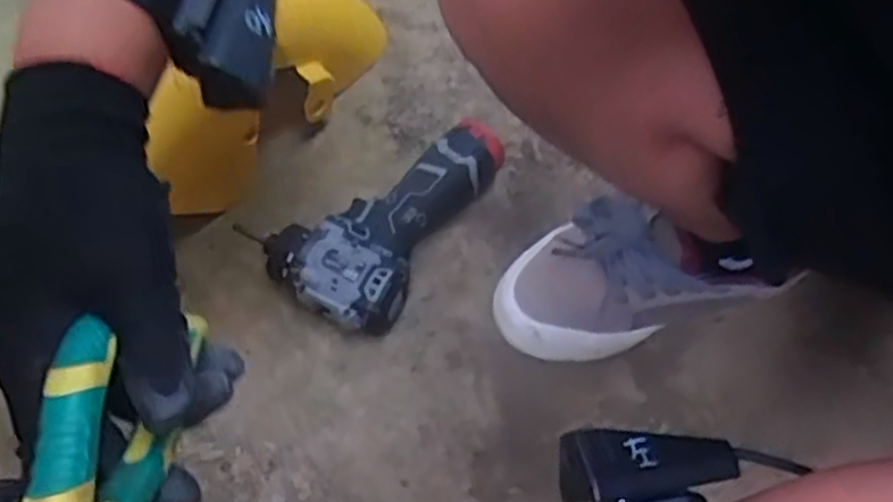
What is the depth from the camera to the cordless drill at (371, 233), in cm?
64.0
